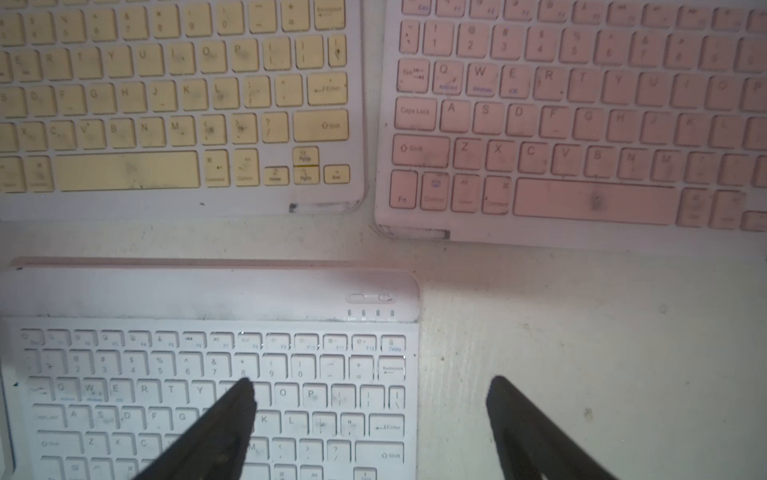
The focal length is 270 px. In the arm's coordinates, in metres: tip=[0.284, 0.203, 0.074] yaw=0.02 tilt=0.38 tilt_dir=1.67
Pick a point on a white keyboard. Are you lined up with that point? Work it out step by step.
White keyboard: pixel (190, 109)
Going straight down, the gripper lands at: (376, 321)
Gap right in the image ~ -0.102 m
Gap up in the image ~ 0.111 m
Image right, in the arm's axes = (cos(yaw), sin(yaw)) = (cos(0.02), sin(0.02)) = (1.000, 0.020)
Image up, in the arm's axes = (-sin(yaw), cos(yaw)) = (-0.020, 1.000)
Move = gap right * image right + gap up * image up = -0.102 * (1.000, 0.020) + 0.111 * (-0.020, 1.000) = (-0.104, 0.109) m
New position = tip + move = (0.284, 0.203) + (-0.104, 0.109) = (0.180, 0.312) m
Length of the move = sqrt((-0.104)**2 + 0.109**2) = 0.151 m
Lined up (within 0.02 m)? 0.151 >= 0.02, so no
